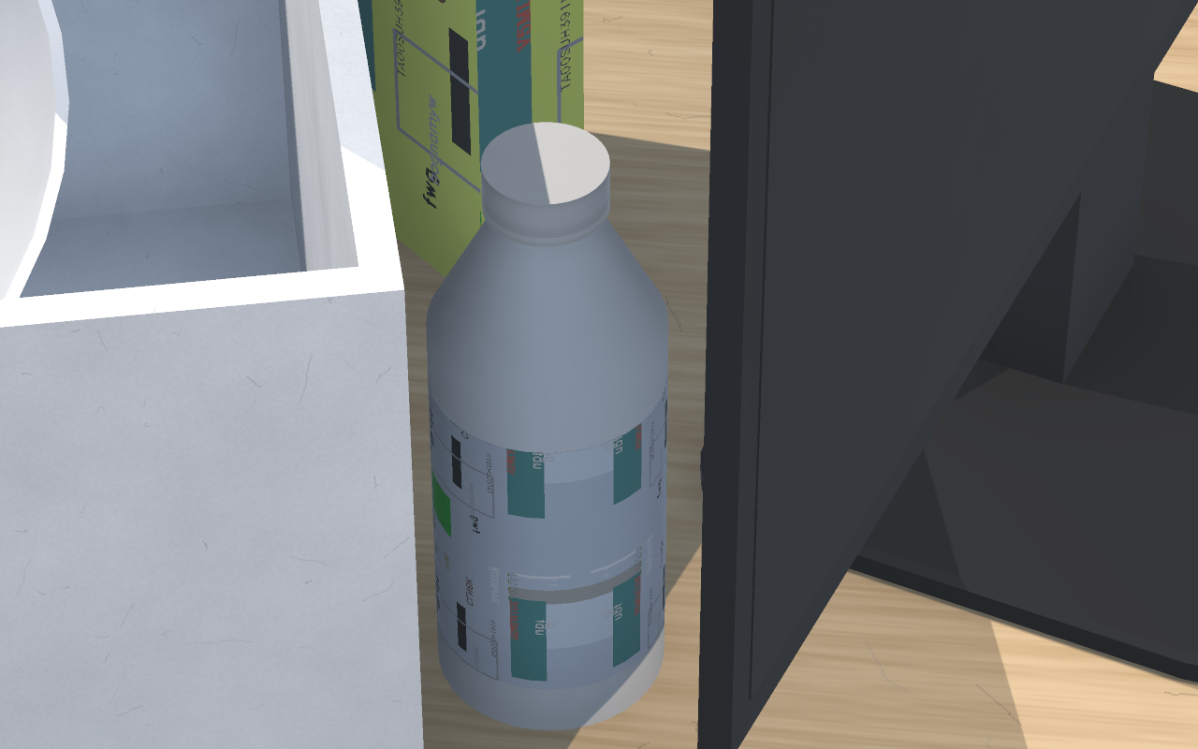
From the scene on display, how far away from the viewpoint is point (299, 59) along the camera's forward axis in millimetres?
1078

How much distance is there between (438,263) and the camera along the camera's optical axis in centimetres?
121.2

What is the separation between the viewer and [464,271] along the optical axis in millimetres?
1015

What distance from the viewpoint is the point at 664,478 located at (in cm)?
105.7

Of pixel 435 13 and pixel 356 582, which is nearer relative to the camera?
pixel 356 582

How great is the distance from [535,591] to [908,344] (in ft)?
0.44

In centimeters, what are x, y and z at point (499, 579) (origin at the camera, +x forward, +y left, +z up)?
(105.2, 2.4, -5.0)

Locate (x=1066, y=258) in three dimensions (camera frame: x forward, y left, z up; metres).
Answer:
(1.137, -0.124, 0.031)

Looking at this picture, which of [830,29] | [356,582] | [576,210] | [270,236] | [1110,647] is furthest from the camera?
[270,236]

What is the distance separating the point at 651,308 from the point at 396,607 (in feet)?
0.40

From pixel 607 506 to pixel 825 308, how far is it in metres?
0.15

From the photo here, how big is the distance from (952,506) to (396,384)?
27.5 cm

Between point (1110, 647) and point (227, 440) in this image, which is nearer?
point (227, 440)

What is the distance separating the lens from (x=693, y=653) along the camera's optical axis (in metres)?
1.10

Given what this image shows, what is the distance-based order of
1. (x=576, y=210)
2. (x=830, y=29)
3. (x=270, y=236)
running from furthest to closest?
(x=270, y=236), (x=576, y=210), (x=830, y=29)

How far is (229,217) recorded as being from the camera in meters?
1.23

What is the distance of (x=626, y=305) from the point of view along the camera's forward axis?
3.323ft

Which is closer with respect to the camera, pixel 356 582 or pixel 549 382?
pixel 356 582

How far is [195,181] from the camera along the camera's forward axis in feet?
4.02

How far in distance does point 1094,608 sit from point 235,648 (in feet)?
0.87

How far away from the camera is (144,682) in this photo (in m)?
0.94

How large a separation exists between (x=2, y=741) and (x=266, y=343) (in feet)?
0.42

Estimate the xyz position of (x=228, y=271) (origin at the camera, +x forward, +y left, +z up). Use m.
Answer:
(1.211, 0.104, 0.029)
